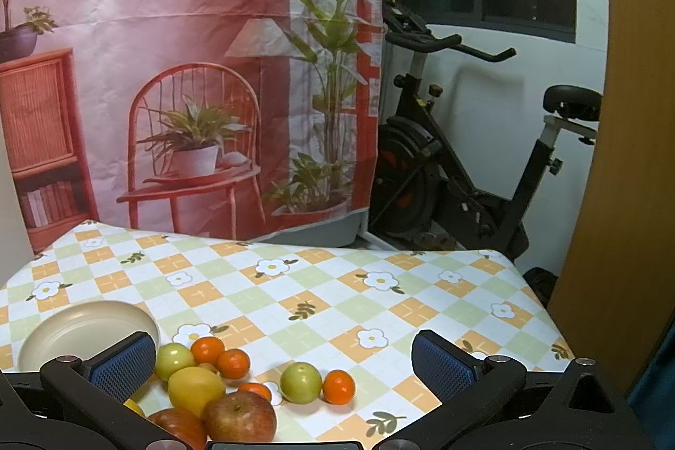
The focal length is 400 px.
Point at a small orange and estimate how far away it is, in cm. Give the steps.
Position in the image: (232, 364)
Edge pixels: (216, 364), (250, 364)
Apparent size = 250 - 216 = 34 px
Actual size ≈ 3.9 cm
Depth = focal length · actual size / apparent size = 400 · 3.9 / 34 = 45.9 cm
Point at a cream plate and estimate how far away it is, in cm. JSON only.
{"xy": [82, 330], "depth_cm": 49.5}
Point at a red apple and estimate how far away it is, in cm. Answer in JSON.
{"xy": [238, 417], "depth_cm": 32.9}
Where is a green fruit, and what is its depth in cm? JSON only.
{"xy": [300, 379], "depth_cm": 39.2}
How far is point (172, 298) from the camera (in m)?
0.586
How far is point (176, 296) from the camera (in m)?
0.590
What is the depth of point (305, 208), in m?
1.433
